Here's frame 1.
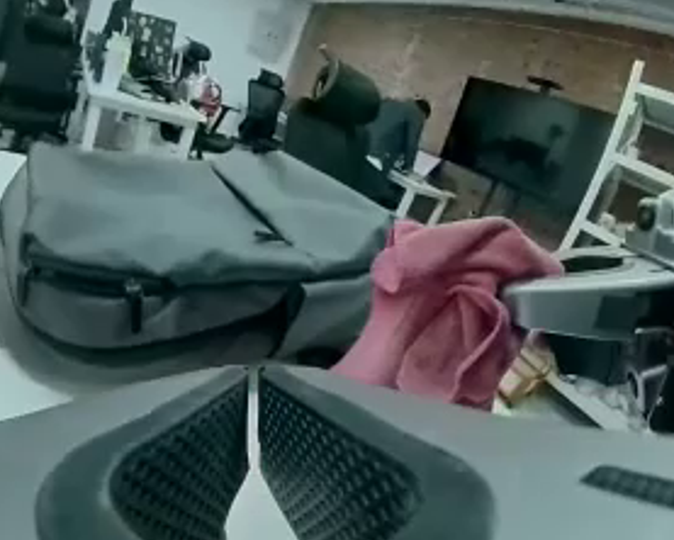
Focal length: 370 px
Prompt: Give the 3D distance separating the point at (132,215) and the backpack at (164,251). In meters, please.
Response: Around 0.065 meters

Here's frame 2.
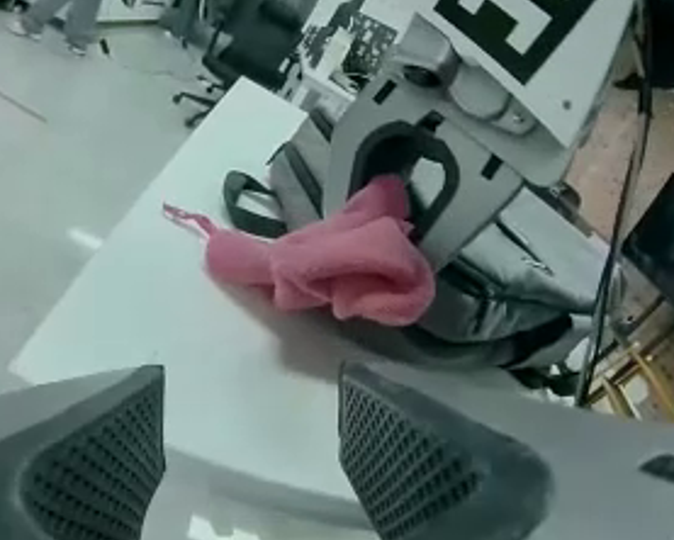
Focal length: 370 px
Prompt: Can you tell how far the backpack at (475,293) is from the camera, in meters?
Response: Around 0.281 meters

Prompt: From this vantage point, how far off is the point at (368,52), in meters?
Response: Around 1.796 meters

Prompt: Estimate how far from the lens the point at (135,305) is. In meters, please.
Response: Around 0.198 meters

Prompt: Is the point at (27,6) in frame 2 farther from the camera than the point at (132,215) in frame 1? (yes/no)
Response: Yes

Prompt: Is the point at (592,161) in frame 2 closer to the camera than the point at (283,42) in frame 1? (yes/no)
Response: Yes

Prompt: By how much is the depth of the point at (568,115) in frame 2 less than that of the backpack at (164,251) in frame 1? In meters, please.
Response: 0.154 meters

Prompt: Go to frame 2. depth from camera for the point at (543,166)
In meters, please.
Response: Around 0.153 meters

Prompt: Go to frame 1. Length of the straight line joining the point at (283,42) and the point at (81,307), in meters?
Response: Around 5.827 meters

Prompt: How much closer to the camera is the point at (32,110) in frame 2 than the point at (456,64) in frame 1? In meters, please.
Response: 1.991 meters

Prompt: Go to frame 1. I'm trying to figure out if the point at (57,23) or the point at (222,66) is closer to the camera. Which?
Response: The point at (57,23)

